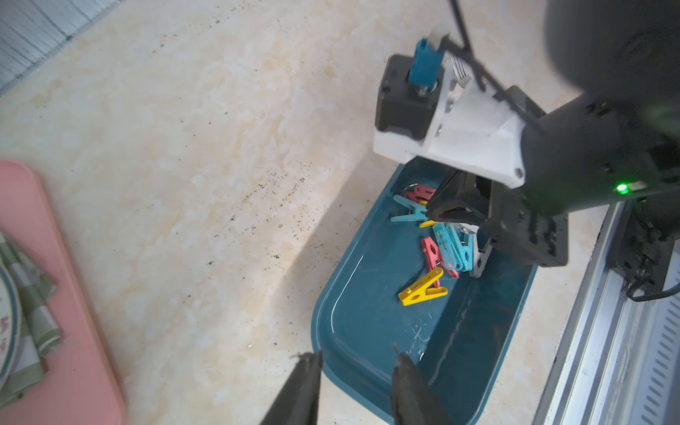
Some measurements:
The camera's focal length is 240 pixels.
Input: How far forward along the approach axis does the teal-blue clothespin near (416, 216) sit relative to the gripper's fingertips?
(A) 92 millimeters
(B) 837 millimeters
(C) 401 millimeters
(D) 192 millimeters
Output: D
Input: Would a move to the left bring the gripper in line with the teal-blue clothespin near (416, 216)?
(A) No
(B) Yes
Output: A
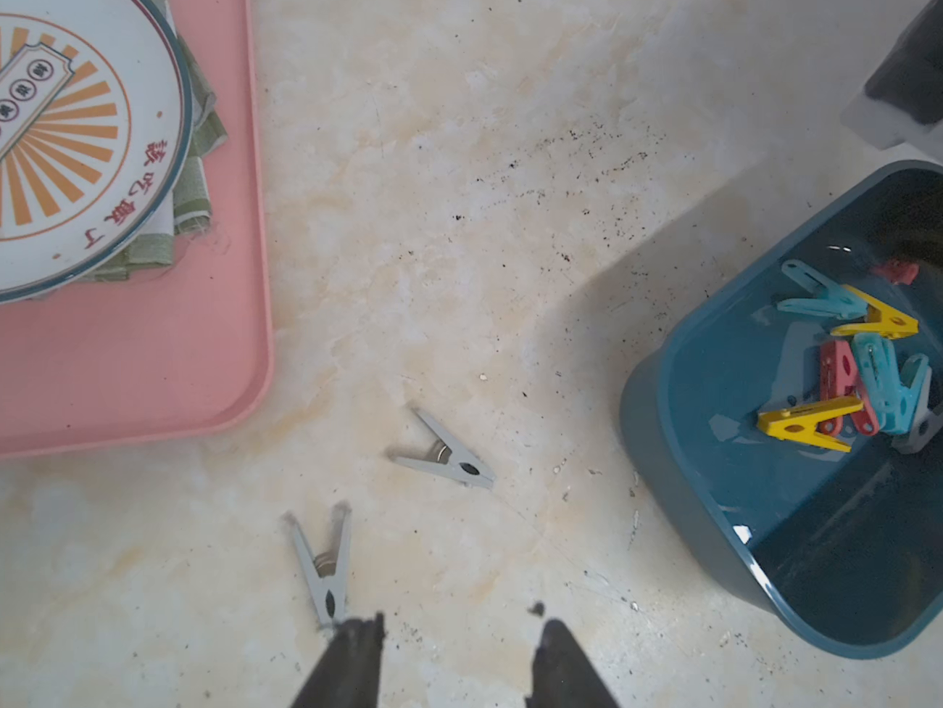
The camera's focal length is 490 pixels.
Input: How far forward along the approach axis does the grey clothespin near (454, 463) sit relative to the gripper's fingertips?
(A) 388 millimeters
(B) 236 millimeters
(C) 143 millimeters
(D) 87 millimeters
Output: C
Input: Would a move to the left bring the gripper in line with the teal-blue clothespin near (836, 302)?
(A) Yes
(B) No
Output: B
